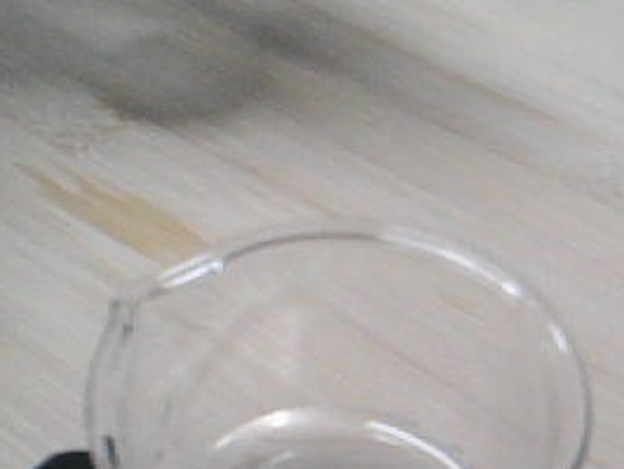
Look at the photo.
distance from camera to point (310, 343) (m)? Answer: Point (310, 343) sits about 0.150 m away.
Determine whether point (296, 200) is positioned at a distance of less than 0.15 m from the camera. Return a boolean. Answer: false
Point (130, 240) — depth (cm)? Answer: About 21.9 cm from the camera.
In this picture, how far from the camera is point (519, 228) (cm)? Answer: I'd say 22.3 cm.
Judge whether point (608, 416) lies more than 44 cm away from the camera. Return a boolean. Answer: false
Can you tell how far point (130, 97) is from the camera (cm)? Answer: Around 25.6 cm.
